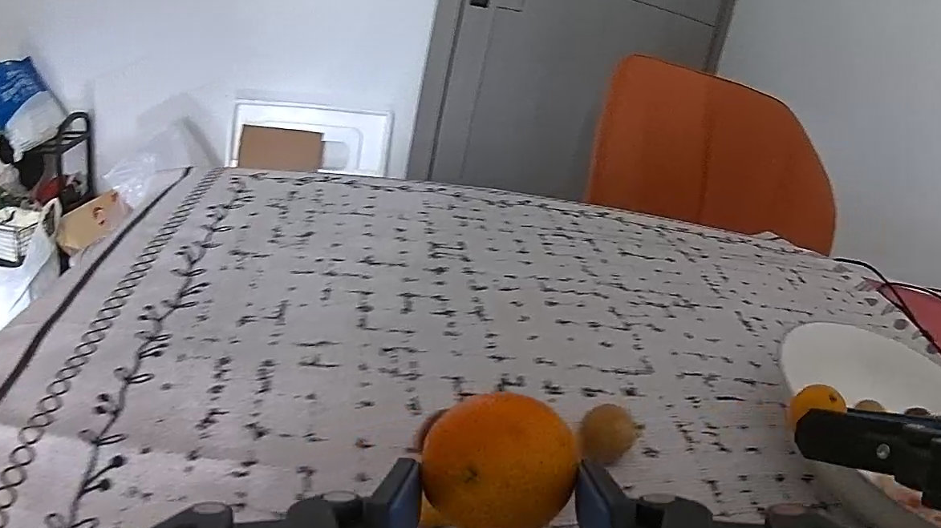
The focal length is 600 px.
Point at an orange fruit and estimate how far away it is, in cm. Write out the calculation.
Pixel: (500, 458)
Endpoints: (421, 465), (577, 465)
Apparent size = 577 - 421 = 156 px
Physical size ~ 3.8 cm
Depth = focal length * physical size / apparent size = 600 * 3.8 / 156 = 14.6 cm
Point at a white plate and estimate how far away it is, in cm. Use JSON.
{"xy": [861, 364], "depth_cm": 34.8}
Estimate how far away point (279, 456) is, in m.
0.216
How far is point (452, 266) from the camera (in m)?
0.389
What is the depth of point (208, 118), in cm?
150.8
